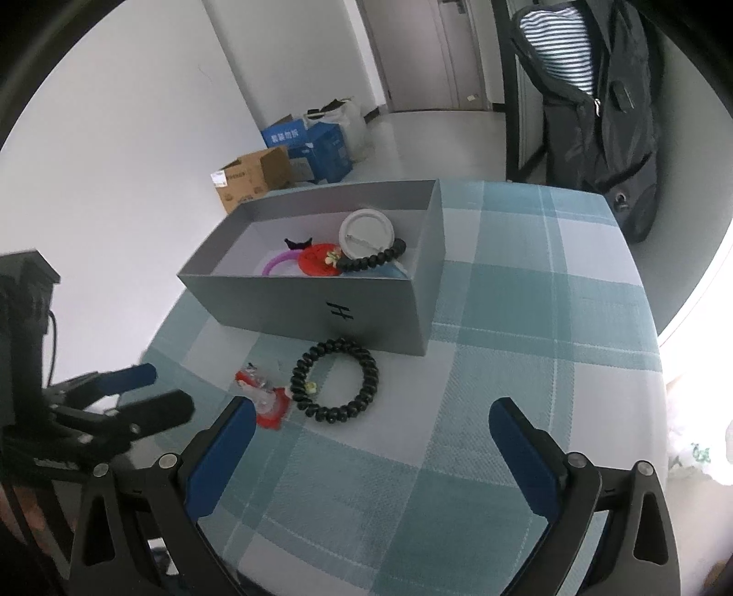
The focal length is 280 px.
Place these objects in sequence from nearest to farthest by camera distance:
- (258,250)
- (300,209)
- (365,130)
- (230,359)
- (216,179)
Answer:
(230,359) → (300,209) → (258,250) → (216,179) → (365,130)

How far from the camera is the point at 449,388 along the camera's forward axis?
14.7cm

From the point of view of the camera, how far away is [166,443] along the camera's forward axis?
0.521 feet

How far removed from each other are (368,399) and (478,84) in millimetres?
2409

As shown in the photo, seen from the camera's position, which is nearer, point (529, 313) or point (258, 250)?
point (529, 313)

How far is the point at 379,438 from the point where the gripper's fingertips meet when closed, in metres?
0.028

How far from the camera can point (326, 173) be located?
1162 mm

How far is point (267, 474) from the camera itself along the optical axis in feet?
0.448

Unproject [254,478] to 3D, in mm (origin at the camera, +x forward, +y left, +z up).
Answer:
(136, 70, -94)

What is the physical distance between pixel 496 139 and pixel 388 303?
1.686 metres

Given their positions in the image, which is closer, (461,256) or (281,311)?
(281,311)

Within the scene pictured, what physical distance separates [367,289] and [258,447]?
0.115 metres

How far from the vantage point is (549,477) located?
57 mm

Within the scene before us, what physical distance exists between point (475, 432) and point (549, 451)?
0.065 m

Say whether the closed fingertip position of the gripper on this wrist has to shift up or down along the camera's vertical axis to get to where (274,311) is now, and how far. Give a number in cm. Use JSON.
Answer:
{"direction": "up", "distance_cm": 4.0}

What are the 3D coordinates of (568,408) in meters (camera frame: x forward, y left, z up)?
(0.119, -0.103, -0.048)

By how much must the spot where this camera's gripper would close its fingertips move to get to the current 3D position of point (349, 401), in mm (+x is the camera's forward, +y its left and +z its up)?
(26, 15, -11)

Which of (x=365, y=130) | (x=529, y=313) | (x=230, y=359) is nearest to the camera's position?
(x=529, y=313)

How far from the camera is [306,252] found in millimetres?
225

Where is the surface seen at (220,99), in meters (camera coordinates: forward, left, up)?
(0.761, 0.630, 0.892)

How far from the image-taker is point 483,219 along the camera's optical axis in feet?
0.743

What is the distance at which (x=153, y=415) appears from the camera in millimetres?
99

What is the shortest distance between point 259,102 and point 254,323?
1.368m

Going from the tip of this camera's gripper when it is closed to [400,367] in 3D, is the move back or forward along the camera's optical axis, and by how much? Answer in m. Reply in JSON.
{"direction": "forward", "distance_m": 0.032}

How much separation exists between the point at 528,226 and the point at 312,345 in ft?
0.658

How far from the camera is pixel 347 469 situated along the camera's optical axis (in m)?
0.131

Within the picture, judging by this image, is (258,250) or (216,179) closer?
(258,250)
